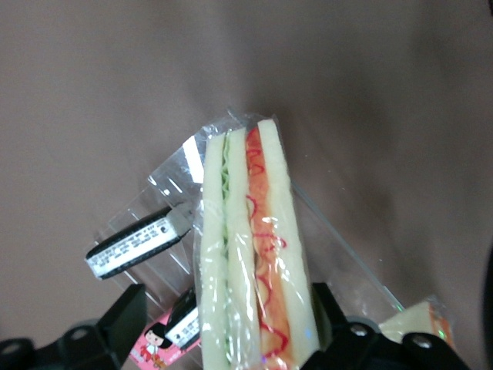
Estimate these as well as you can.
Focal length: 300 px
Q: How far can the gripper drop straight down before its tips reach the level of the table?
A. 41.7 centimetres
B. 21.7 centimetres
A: B
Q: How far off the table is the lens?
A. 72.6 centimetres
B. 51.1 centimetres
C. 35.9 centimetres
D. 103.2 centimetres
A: C
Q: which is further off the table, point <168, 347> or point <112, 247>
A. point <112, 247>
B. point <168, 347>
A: A
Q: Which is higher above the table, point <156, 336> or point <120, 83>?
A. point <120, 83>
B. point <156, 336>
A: B
